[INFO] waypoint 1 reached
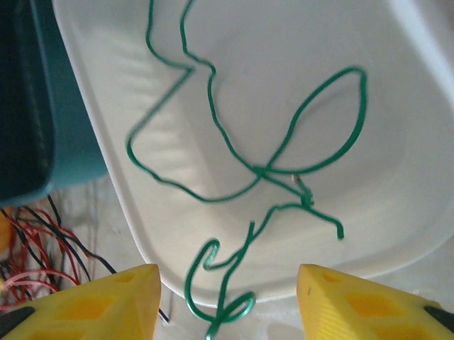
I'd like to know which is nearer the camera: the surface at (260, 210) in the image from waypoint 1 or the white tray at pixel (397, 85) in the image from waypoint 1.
the white tray at pixel (397, 85) in the image from waypoint 1
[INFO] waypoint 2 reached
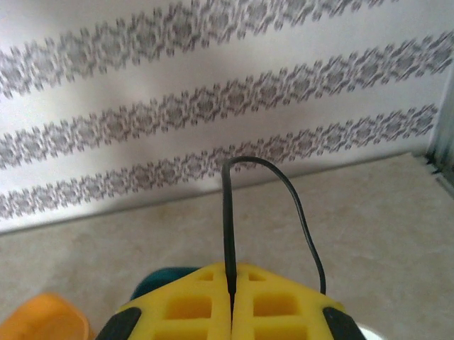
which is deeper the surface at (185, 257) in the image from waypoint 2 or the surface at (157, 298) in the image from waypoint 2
the surface at (185, 257) in the image from waypoint 2
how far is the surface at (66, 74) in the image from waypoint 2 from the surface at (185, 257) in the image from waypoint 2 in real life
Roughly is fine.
382 mm
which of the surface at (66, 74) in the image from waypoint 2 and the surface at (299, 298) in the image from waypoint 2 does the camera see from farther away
the surface at (66, 74) in the image from waypoint 2
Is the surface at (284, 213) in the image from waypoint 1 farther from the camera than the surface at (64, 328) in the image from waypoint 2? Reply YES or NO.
NO
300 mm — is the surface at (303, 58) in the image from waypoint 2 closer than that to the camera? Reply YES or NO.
NO
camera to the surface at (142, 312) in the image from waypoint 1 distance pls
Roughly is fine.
75 mm
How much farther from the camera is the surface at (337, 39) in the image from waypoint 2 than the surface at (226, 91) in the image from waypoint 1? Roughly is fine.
259 mm
